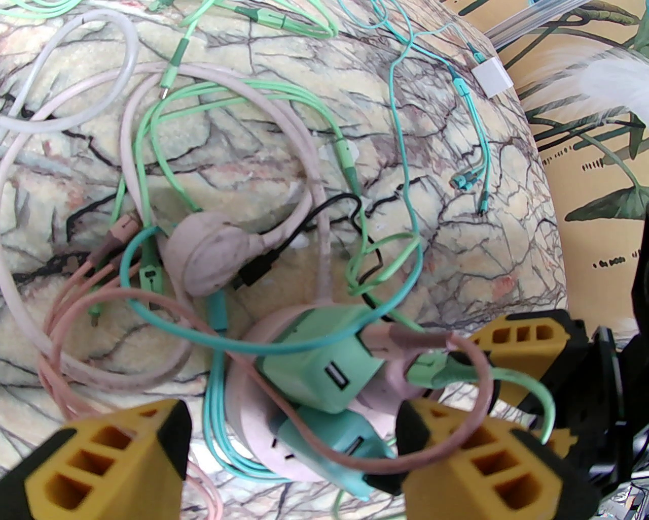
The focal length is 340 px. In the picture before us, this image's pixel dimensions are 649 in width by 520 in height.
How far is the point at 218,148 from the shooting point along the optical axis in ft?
0.62

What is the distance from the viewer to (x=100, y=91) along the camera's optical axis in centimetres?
15.7

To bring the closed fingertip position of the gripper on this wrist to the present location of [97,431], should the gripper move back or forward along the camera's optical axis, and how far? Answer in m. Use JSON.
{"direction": "back", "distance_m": 0.028}

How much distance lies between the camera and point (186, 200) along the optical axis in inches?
6.70

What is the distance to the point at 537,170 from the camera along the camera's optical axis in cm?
46.3

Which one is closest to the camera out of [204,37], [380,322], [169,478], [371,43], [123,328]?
[169,478]

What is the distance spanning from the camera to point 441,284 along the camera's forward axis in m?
0.26

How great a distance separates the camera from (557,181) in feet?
1.67

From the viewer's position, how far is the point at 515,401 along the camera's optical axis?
140 millimetres

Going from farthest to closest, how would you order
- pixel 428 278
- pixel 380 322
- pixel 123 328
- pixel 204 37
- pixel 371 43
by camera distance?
pixel 371 43, pixel 428 278, pixel 204 37, pixel 123 328, pixel 380 322

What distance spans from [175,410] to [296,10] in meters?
0.31

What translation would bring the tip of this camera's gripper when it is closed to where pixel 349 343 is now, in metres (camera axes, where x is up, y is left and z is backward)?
(0.013, -0.024, -0.023)

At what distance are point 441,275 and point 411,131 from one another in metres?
0.13

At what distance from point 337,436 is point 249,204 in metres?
0.13

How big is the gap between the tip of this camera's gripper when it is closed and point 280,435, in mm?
51

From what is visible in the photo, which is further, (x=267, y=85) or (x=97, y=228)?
(x=267, y=85)

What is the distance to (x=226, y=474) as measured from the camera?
0.508ft

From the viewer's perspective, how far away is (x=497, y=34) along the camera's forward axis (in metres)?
0.53

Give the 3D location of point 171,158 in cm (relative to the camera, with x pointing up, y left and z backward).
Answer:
(5.1, 6.9, -17.4)

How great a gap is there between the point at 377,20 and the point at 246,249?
1.056ft

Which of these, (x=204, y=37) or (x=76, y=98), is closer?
(x=76, y=98)

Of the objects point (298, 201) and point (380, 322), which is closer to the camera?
point (380, 322)

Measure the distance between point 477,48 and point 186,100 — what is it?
21.65 inches

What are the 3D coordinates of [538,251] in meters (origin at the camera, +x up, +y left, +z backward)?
(-0.001, -0.356, -0.396)

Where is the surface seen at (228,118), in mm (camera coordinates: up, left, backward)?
(81, 41, -195)

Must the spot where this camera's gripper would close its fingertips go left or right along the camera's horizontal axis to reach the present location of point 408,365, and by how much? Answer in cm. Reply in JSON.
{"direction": "right", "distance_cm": 5.2}

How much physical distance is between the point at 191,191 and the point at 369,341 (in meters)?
0.12
